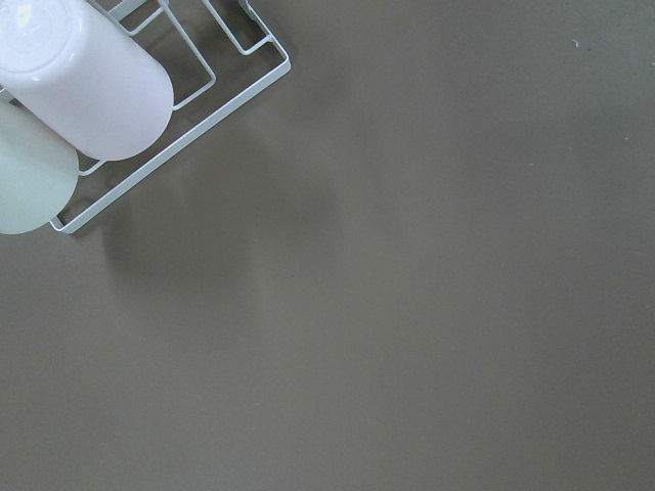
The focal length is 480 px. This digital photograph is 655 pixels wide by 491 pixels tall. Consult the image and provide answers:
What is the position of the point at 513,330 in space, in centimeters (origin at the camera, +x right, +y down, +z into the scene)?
(13.6, 6.1, 34.9)

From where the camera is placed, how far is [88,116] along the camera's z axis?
25.4 centimetres

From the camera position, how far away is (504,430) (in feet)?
1.117

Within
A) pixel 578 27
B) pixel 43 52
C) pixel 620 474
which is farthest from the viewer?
pixel 578 27

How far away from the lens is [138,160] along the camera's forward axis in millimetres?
385

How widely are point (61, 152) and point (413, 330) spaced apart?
0.262m

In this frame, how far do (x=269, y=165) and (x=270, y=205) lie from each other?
32 millimetres

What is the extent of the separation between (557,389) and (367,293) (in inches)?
5.97

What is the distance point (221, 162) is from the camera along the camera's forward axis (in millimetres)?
381

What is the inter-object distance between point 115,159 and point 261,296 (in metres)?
0.141

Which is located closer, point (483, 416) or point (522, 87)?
point (483, 416)

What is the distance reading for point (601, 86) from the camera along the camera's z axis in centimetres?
36.7

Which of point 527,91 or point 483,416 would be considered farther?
point 527,91

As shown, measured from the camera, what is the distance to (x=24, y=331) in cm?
37.5

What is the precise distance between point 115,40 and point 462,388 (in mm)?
312

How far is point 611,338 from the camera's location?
1.126ft

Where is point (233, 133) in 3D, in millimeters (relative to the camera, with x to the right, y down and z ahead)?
(-76, -93, 383)

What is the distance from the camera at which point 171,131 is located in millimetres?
386

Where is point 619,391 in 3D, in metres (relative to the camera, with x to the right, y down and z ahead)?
(0.208, 0.102, 0.338)

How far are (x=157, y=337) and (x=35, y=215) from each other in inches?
5.04

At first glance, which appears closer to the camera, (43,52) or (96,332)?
(43,52)

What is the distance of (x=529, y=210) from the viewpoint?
0.359m

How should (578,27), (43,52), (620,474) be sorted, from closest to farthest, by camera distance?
(43,52) → (620,474) → (578,27)
